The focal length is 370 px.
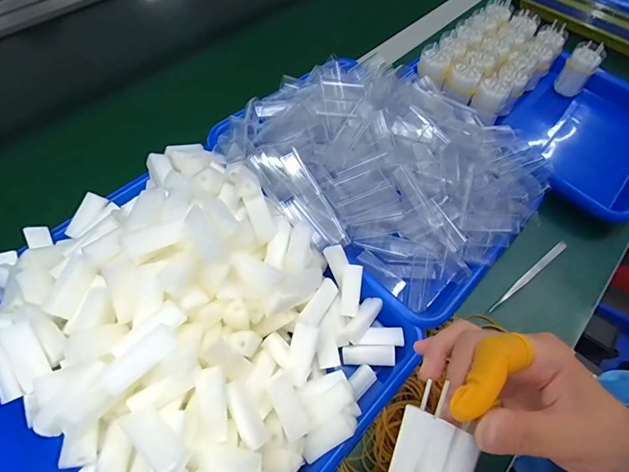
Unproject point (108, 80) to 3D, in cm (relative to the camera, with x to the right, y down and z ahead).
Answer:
(-92.5, -70.3, 177.3)

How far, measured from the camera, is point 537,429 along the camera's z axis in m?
0.184

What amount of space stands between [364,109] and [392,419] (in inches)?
12.12

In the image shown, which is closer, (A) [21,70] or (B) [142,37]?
(A) [21,70]

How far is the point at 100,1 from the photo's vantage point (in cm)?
182.5

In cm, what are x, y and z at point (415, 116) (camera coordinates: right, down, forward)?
(10.7, -12.5, 38.6)

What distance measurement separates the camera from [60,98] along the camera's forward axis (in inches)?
64.05

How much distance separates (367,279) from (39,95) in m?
1.769

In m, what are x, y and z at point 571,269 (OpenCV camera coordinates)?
(0.302, 0.040, 0.417)

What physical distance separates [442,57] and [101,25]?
1.920m

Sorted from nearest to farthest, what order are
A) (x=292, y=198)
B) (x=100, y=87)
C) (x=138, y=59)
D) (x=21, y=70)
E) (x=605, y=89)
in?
(x=292, y=198) → (x=605, y=89) → (x=21, y=70) → (x=100, y=87) → (x=138, y=59)

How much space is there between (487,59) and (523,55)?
0.179 ft

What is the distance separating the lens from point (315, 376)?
31.4cm

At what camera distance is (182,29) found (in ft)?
6.928

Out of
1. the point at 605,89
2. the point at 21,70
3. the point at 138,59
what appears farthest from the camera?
the point at 138,59

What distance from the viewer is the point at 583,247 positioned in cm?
42.2

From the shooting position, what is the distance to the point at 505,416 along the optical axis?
18.7cm

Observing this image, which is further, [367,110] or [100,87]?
[100,87]

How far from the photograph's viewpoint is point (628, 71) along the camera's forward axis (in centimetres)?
65.8

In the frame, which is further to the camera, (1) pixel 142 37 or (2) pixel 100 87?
(1) pixel 142 37

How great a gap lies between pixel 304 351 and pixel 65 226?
0.267m

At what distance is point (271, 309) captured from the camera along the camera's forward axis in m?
0.288

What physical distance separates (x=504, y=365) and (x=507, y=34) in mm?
509
